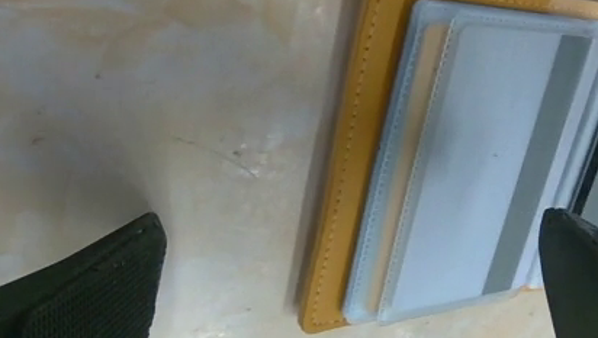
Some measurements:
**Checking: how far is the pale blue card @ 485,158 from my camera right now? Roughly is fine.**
17 centimetres

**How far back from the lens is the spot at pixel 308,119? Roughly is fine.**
16 centimetres

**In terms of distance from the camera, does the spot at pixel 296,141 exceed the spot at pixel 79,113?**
yes

